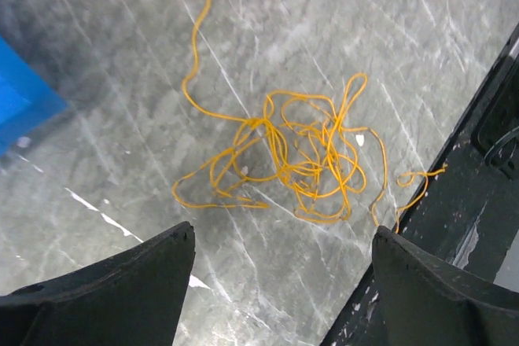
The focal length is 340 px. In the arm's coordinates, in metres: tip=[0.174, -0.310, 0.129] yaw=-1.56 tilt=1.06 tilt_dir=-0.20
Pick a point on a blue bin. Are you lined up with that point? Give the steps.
Blue bin: at (12, 102)
Where the gripper would land, going straight down: (236, 232)
Offset right in the picture ≈ -0.124 m
Offset up in the picture ≈ 0.061 m
Picture right, in the arm's axes = (cos(yaw), sin(yaw)) = (cos(-1.56), sin(-1.56)) = (0.011, -1.000)
Picture up, in the arm's axes = (-sin(yaw), cos(yaw)) = (1.000, 0.011)
Move = offset right × picture right + offset up × picture up = -0.124 × (0.011, -1.000) + 0.061 × (1.000, 0.011) = (0.060, 0.125) m
Target = tip + move = (0.174, -0.310) + (0.060, 0.125) = (0.234, -0.185) m
Length of the move = √(0.060² + 0.125²) = 0.139 m
Lined up (within 0.02 m)? 0.139 ≥ 0.02, so no
